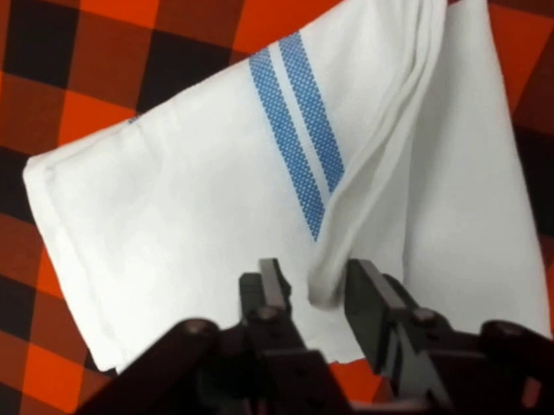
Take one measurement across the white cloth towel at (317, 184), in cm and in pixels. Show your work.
Physical size ≈ 23.0 cm
Endpoints: (36, 223), (516, 157)
Size in the image = sqrt((516 - 36)^2 + (223 - 157)^2) = 485 px
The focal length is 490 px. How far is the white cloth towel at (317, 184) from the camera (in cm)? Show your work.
Distance = focal length * physical size / size in the image = 490 * 23.0 / 485 = 23.2 cm
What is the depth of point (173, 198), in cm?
23.9
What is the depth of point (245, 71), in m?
0.214
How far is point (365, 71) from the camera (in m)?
0.200
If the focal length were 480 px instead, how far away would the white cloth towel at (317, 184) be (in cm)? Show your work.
Distance = focal length * physical size / size in the image = 480 * 23.0 / 485 = 22.8 cm
